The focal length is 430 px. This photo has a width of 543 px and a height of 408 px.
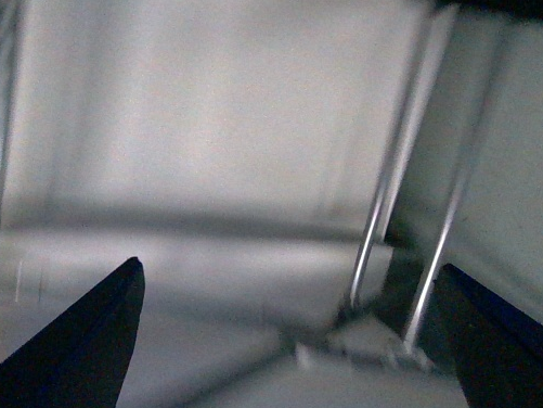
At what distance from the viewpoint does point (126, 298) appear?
0.09 meters

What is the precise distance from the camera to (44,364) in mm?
65

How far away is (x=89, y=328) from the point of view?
7.4 cm

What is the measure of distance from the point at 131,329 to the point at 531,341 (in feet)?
0.25

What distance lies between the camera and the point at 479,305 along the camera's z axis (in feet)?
0.29

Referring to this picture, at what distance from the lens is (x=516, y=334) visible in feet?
0.26

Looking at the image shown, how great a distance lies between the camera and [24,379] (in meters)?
0.06

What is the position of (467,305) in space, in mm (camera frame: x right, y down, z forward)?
(39, 20, 89)

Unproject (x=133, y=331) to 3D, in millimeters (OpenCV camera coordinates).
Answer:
(-31, 28, 95)

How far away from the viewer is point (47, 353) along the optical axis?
0.221 feet

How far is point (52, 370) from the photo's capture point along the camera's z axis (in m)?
0.06

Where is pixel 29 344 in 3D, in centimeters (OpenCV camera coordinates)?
(-4.0, 2.3, 6.9)

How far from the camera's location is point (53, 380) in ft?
0.20
